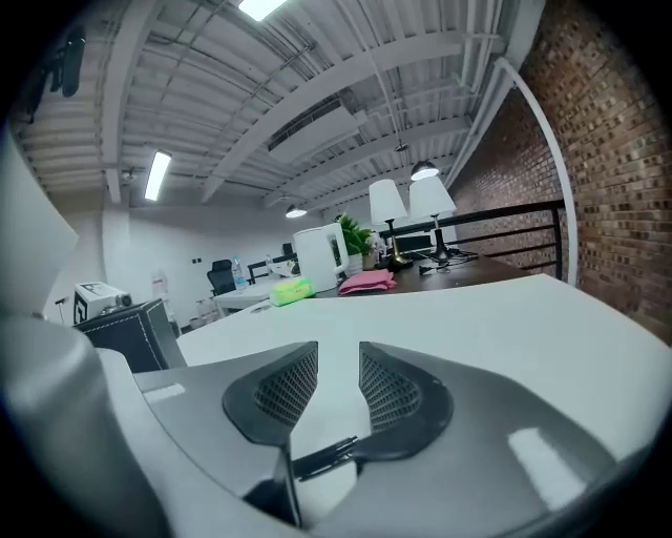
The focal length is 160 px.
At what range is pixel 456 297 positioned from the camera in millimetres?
254

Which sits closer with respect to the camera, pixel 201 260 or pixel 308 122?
pixel 308 122

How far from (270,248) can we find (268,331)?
4249mm

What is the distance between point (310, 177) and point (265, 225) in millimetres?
1785

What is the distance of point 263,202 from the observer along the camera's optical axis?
4078 mm

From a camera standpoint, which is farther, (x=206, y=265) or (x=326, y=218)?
(x=326, y=218)

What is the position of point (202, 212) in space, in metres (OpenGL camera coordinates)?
(-2.995, 1.179, -2.768)

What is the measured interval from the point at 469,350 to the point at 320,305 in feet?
1.067

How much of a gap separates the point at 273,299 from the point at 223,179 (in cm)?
316.2

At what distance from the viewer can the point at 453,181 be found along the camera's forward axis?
12.803ft

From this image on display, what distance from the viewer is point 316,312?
13.99 inches

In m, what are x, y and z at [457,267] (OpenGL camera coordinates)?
(0.382, -0.004, -0.438)

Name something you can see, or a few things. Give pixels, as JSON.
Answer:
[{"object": "pen", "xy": [321, 458]}]

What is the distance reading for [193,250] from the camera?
2610 millimetres

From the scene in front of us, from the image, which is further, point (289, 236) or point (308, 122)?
point (289, 236)

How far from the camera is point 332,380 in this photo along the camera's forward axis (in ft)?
0.477

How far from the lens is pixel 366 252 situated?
78.5 cm

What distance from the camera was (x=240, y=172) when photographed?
2.704m
